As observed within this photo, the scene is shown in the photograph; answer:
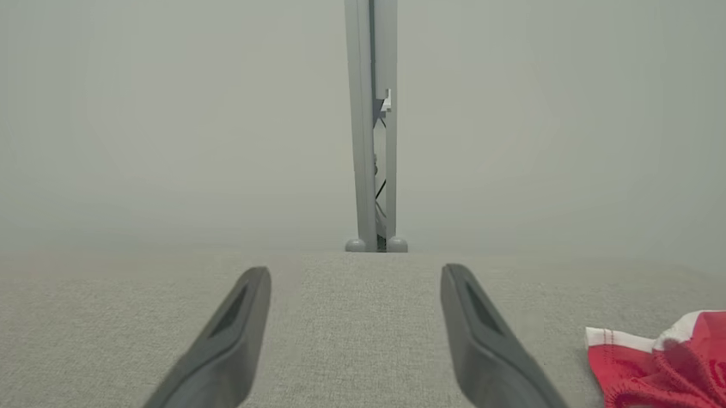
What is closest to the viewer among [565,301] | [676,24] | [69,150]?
[565,301]

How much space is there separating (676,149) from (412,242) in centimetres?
44.1

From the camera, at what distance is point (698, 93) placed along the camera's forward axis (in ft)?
2.101

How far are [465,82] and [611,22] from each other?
0.689ft

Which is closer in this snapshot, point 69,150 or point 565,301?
point 565,301

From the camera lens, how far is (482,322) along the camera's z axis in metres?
0.086

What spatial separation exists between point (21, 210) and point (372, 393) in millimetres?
848

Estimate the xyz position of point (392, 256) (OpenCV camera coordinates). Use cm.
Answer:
(3.1, 5.9, 47.4)

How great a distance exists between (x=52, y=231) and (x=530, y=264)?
86.2cm

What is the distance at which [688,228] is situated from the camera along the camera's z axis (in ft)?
2.368

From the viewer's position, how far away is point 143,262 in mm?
469

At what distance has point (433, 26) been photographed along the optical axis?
641mm

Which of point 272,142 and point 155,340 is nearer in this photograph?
point 155,340

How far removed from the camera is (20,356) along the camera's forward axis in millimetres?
313

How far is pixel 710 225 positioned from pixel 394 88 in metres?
0.579

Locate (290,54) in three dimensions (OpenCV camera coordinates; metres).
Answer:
(-0.112, -0.227, 0.665)

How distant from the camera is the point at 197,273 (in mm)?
436

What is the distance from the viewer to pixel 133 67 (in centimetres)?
68.2

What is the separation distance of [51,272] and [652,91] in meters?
0.833

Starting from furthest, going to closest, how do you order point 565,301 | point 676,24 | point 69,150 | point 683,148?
point 69,150 > point 683,148 > point 676,24 > point 565,301

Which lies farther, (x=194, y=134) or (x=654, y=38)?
(x=194, y=134)

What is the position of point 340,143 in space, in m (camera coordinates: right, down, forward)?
(-0.039, -0.100, 0.715)

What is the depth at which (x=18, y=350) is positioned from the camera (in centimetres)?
32.1
